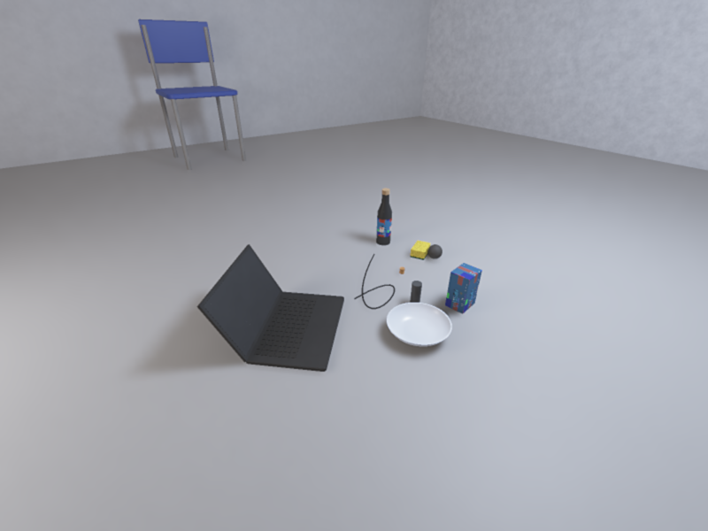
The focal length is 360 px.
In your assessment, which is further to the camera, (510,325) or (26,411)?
(510,325)

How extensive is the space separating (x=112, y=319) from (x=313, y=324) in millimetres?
611

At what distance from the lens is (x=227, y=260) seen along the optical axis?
1.383 meters

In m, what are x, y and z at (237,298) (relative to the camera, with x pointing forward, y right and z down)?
(0.976, -0.316, 0.090)

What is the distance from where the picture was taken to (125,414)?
80.2 cm

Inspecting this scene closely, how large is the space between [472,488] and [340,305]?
1.968 feet

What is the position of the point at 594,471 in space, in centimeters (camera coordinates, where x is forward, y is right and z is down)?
(69.8, 46.7, 40.0)

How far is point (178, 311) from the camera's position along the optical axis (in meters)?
1.114

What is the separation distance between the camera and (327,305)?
112.4 cm

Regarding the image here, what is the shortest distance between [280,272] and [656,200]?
2045 mm

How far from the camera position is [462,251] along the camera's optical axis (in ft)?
4.756

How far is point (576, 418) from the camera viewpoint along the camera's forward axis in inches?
31.44

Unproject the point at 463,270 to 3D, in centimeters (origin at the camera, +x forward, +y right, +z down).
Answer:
(108.7, 33.1, 1.5)

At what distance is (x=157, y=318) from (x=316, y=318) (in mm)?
481

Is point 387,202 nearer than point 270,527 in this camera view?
No

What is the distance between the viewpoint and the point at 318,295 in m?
1.172

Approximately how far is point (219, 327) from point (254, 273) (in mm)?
238

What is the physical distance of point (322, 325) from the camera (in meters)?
1.045

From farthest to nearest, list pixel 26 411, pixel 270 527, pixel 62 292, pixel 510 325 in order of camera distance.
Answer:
pixel 62 292
pixel 510 325
pixel 26 411
pixel 270 527

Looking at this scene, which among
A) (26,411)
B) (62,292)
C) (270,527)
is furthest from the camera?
(62,292)

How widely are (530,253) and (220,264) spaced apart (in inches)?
47.79

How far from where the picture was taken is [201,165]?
8.158 ft

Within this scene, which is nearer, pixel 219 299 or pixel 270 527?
pixel 270 527
